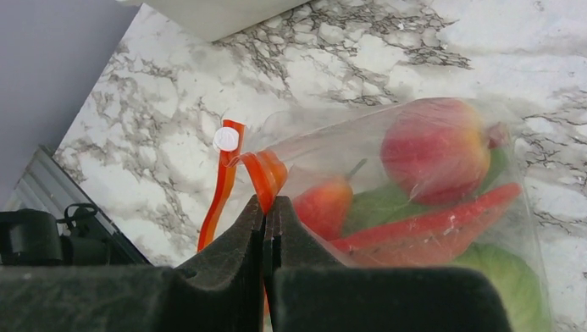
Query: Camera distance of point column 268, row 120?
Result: The depth is 17.7in.
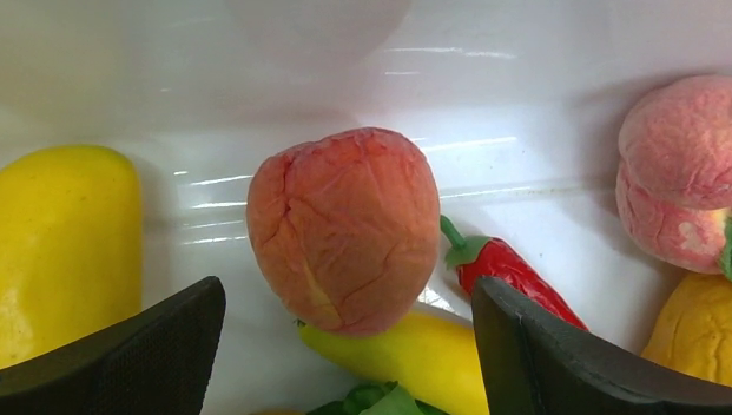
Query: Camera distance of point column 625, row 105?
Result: The depth is 8.0in.
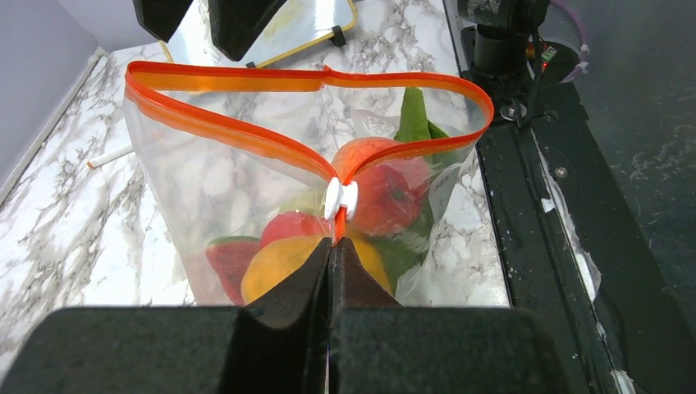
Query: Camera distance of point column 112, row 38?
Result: The depth is 30.8in.
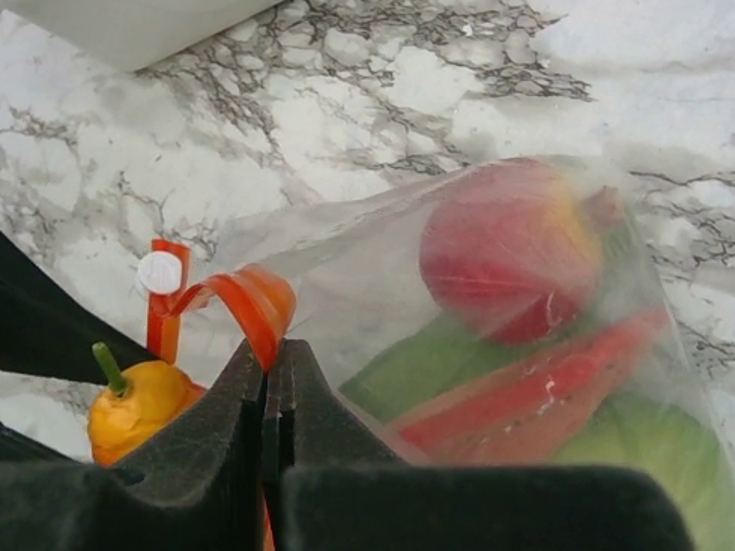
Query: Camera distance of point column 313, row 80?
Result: The depth is 17.7in.
